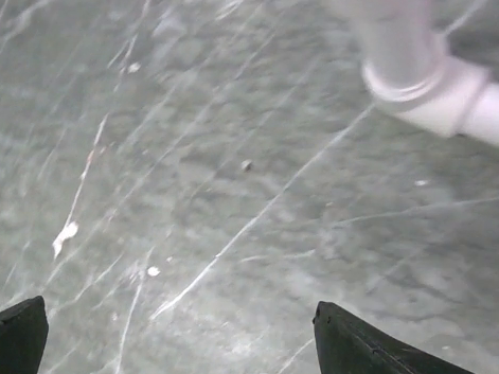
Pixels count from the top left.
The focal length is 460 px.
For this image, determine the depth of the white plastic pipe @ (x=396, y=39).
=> approximately 163 mm
